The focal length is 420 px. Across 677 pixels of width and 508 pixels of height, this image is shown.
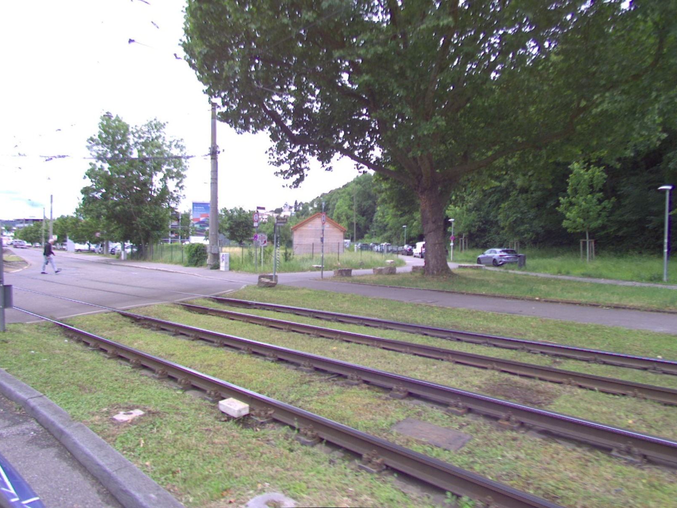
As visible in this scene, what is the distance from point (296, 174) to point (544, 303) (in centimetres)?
1366

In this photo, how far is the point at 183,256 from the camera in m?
34.0

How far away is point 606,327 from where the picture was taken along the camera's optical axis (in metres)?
8.10

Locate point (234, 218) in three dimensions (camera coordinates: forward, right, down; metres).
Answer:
(68.89, -17.13, -5.70)

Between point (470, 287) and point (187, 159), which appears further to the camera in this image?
point (187, 159)

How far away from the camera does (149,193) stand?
42.1m

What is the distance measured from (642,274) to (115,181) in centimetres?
4295

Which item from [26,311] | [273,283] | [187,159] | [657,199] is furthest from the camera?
[187,159]

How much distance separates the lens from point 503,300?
465 inches

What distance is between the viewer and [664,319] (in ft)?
29.3

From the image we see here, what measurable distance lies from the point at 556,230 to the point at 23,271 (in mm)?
39287

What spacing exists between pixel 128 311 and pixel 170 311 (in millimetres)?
1029

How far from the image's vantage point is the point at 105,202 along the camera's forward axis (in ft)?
129

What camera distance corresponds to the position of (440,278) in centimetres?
1736

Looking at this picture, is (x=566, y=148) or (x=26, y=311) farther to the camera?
(x=566, y=148)

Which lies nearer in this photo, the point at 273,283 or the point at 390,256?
the point at 273,283

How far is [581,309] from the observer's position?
10.3m

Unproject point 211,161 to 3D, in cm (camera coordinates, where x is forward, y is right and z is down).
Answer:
(2814, -851, -600)

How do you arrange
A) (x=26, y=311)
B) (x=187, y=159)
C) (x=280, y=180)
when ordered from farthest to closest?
1. (x=187, y=159)
2. (x=280, y=180)
3. (x=26, y=311)

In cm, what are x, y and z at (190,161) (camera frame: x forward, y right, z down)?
(4586, -1624, -982)

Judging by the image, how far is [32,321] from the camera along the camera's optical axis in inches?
293

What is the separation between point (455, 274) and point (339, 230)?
28.8 meters

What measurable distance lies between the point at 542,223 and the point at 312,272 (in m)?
25.8
